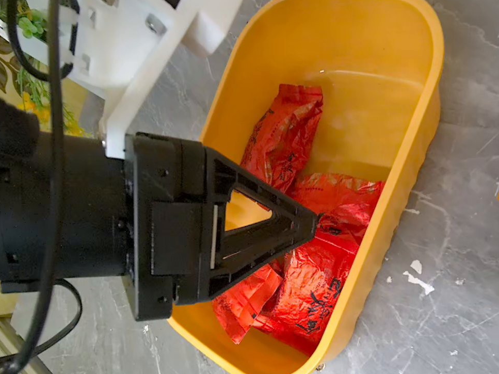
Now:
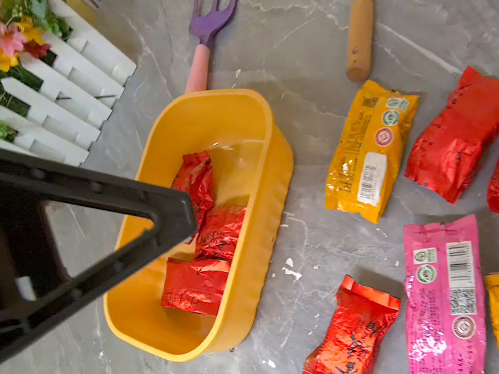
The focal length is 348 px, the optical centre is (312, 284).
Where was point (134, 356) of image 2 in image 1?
[186, 342]
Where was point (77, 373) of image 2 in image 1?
[116, 344]
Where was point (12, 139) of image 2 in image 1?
[49, 38]
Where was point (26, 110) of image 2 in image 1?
[68, 0]
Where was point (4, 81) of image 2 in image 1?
out of view
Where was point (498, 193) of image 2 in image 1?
out of view
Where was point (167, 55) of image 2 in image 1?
out of view
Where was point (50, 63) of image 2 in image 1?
out of view
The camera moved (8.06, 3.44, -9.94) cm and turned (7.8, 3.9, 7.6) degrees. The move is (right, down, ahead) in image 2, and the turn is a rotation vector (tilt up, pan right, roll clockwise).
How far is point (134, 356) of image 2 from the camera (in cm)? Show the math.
Same point in image 1: (186, 342)
Lens distortion: small
Without the rotation = (186, 342) rotated by (-7.8, -3.9, -7.6) degrees = (166, 414)
Shift in y = 414 - 356 = 58 px
Pixels from centre = 414 - 284 = 130 px
Depth = (focal length * move down - pixels from centre * move ahead) / shift = (348 * 3.44 - 130 * (-9.94)) / 58 = (1197.12 - (-1292.2)) / 58 = 2489.32 / 58 = 42.9 cm
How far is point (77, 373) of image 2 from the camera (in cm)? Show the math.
Same point in image 1: (116, 344)
Lens distortion: small, but non-square pixels can throw off triangulation
Depth ≈ 46.0 cm
